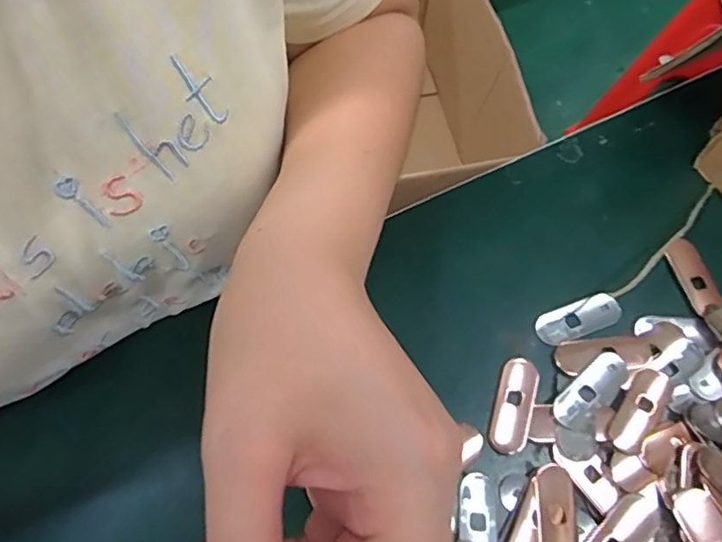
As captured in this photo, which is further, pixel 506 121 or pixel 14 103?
pixel 506 121

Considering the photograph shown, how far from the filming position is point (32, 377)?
25.8 cm

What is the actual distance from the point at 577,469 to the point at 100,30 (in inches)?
11.37

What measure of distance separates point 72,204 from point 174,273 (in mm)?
64

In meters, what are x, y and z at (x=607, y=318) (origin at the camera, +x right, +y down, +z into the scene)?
(0.139, 0.026, 0.327)

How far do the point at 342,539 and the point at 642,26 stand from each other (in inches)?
56.36

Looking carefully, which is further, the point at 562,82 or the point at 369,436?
the point at 562,82

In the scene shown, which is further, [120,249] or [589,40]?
[589,40]

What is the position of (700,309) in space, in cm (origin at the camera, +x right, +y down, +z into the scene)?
(19.1, 2.1, 32.9)

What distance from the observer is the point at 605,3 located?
1.317 meters

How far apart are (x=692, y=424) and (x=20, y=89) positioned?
33.7 cm

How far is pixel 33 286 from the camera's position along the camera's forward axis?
20.9cm

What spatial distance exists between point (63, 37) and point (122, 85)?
2.2 cm

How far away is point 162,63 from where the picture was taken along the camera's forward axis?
0.185 m

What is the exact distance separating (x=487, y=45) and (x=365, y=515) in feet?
2.993

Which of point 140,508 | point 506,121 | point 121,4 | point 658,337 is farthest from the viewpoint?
point 506,121

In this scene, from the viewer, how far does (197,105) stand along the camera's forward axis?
0.200m

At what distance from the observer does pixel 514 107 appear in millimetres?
871

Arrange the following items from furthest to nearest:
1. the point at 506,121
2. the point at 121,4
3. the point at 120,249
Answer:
the point at 506,121 → the point at 120,249 → the point at 121,4

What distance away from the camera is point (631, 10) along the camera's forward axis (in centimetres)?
129.8

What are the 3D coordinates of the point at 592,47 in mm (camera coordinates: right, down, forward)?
(532, -516, 1287)

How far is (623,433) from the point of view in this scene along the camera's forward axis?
296mm

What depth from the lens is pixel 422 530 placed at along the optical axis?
129 mm
